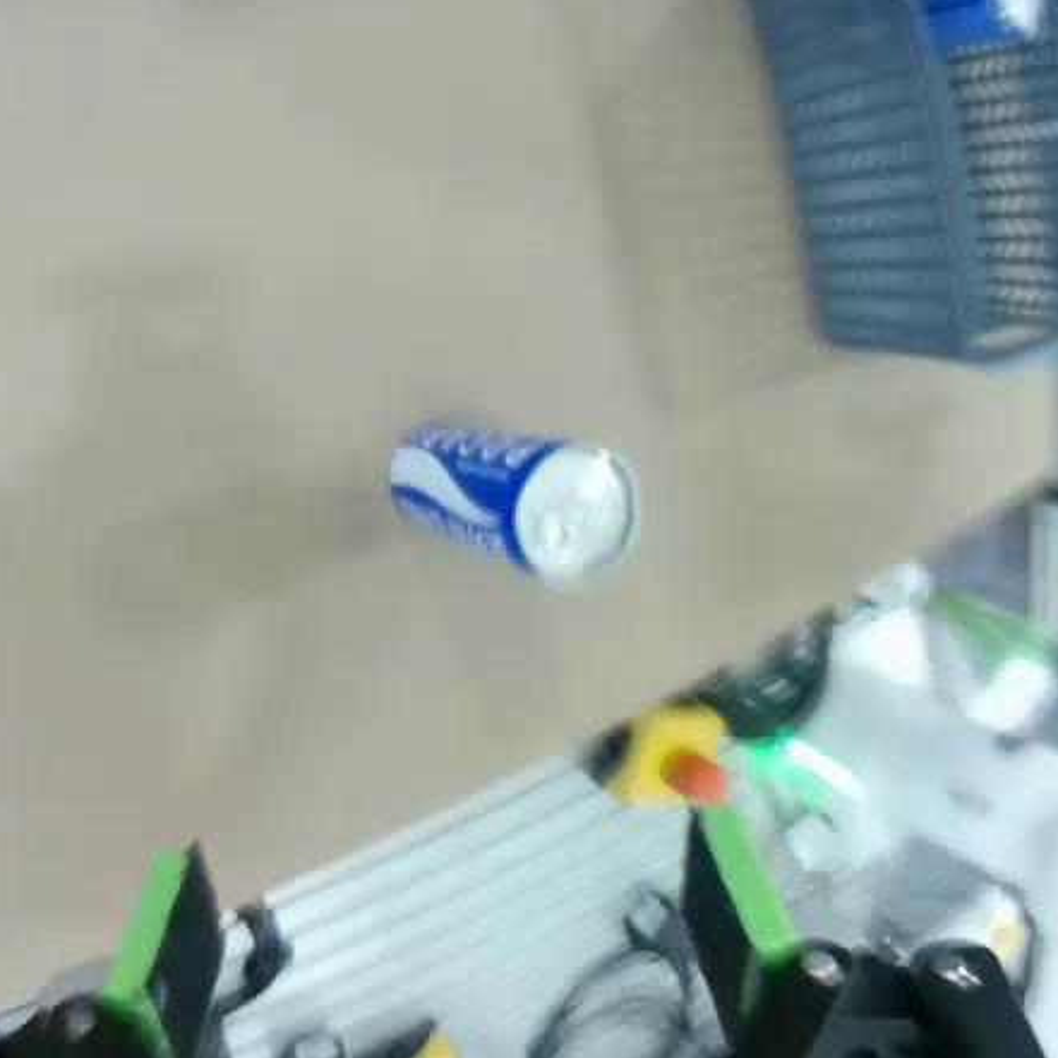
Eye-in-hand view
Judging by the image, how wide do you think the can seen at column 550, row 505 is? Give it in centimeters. 4.4
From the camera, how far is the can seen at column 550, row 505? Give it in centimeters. 29.2
